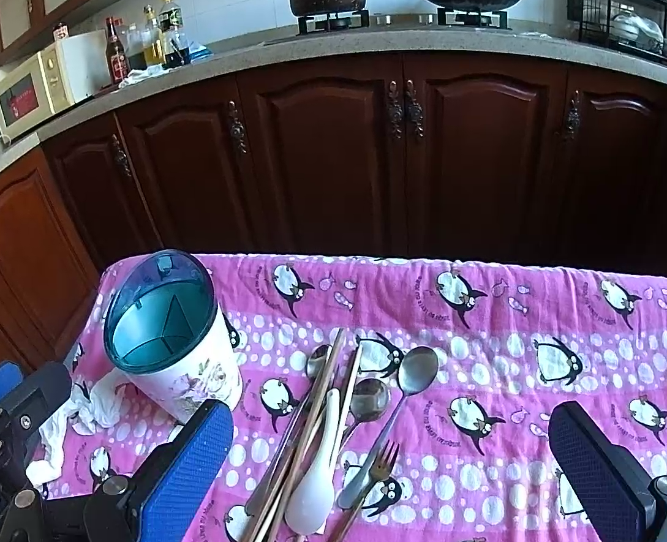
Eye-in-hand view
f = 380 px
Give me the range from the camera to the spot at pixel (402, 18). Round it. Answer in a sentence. The camera is 109 cm from the spot at pixel (402, 18).
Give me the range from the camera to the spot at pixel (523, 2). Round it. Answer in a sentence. The camera is 99 cm from the spot at pixel (523, 2).
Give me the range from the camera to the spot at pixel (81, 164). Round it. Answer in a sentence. The camera is 102 cm from the spot at pixel (81, 164).
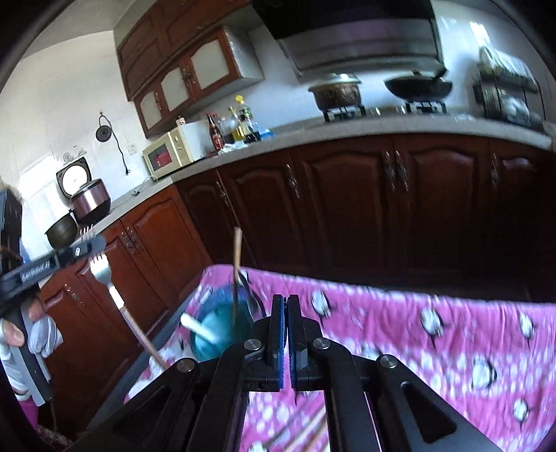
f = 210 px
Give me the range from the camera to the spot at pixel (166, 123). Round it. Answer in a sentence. The camera is 129 cm from the spot at pixel (166, 123).
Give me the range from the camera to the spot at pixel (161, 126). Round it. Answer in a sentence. The camera is 129 cm from the spot at pixel (161, 126).
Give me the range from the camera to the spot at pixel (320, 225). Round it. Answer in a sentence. The camera is 96 cm from the spot at pixel (320, 225).
